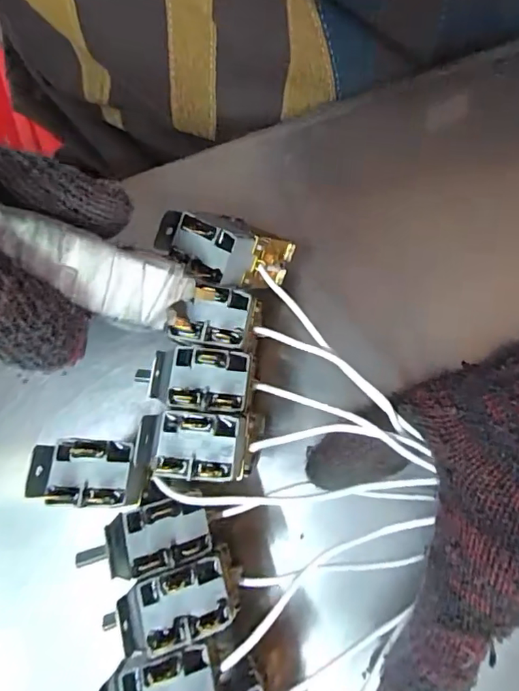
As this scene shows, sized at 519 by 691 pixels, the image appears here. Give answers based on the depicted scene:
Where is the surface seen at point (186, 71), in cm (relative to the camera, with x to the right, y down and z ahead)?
(-3.8, -15.4, 26.6)

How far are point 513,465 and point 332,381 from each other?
0.332ft

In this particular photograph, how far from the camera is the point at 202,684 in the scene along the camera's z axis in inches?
7.68

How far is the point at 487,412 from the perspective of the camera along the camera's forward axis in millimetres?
200

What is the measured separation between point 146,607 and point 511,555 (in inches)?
4.90

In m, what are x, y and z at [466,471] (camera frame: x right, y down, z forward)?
(0.078, 0.043, 0.193)

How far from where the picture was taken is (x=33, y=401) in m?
0.749

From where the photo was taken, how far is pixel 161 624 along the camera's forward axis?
198 mm

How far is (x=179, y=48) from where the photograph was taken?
0.256m

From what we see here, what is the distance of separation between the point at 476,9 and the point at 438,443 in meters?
0.248

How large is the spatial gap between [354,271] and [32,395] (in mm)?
548

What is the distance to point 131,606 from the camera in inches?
7.89

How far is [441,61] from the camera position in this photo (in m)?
0.287

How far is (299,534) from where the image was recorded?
25.3 cm

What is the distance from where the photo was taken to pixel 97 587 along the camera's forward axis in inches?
29.82

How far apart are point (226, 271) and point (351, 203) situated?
0.192 m

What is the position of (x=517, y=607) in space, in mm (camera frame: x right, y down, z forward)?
(87, 83, 178)
